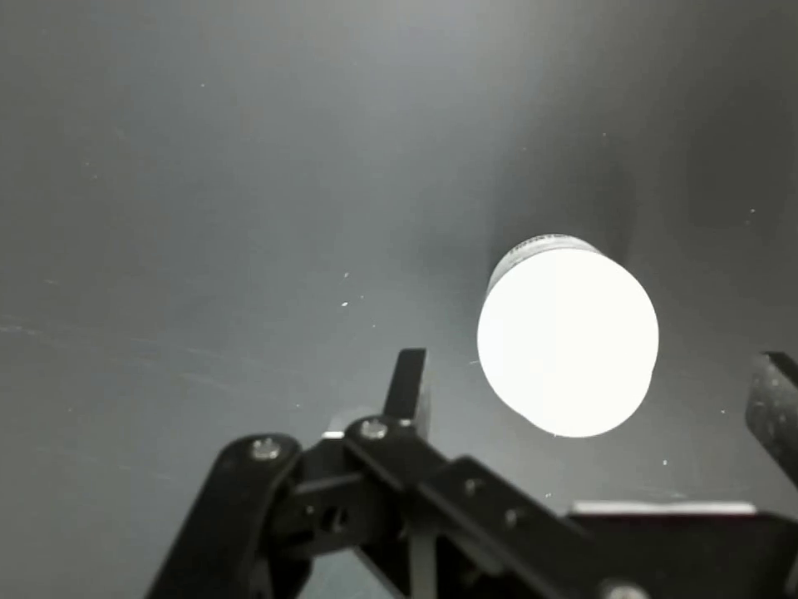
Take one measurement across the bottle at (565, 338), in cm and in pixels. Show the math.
True size ≈ 5.2 cm
Endpoints: (515, 411), (617, 264)
Size in pixels = sqrt((617 - 515)^2 + (411 - 264)^2) = 179 px
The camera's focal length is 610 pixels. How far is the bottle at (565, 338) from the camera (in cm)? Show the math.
Distance from the camera = focal length * true size / size in pixels = 610 * 5.2 / 179 = 17.7 cm
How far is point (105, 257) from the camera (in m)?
0.268
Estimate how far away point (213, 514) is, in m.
0.092
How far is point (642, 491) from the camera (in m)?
0.279
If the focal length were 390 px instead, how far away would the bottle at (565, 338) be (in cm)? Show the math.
Distance from the camera = focal length * true size / size in pixels = 390 * 5.2 / 179 = 11.3 cm
